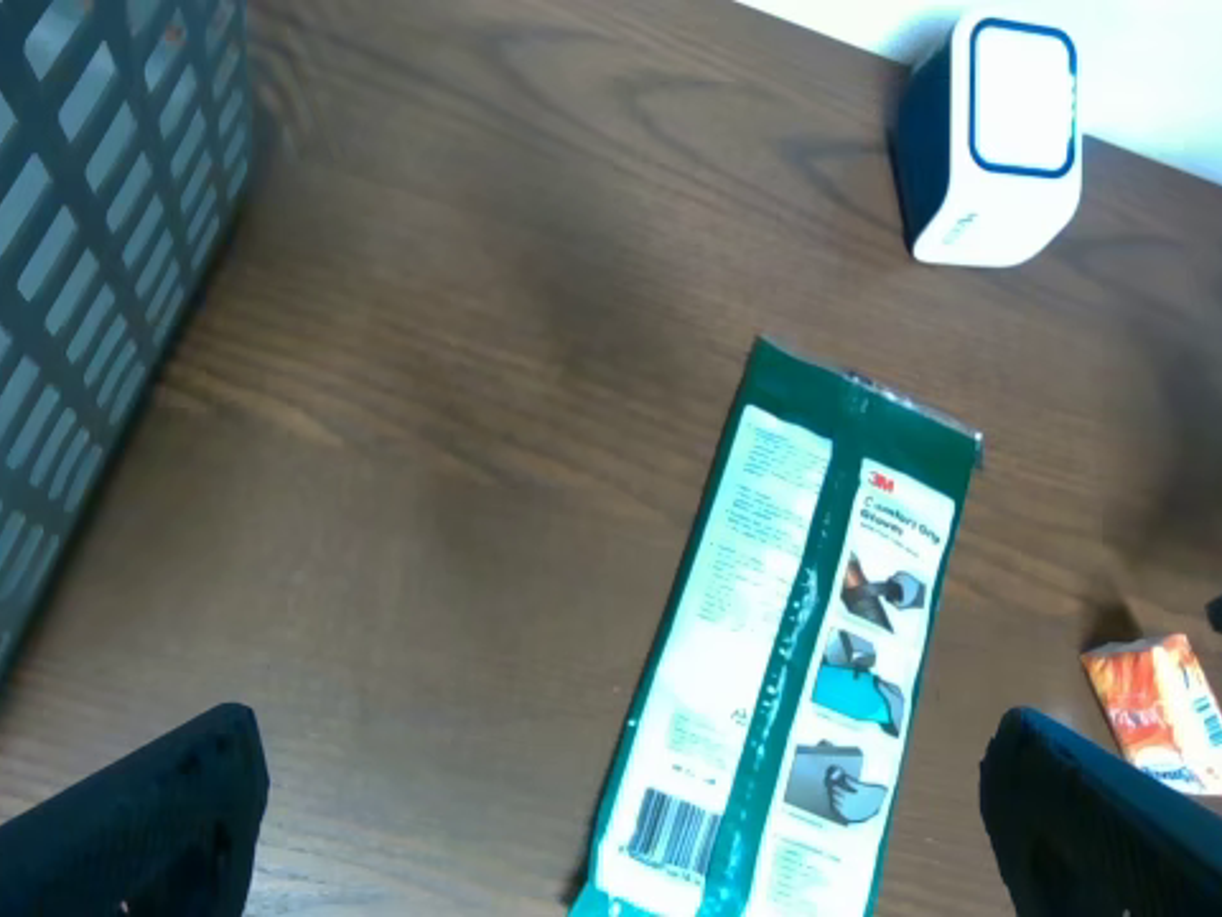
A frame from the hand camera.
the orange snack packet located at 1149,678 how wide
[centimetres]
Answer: 4.8
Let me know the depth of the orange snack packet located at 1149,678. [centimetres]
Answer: 41.5
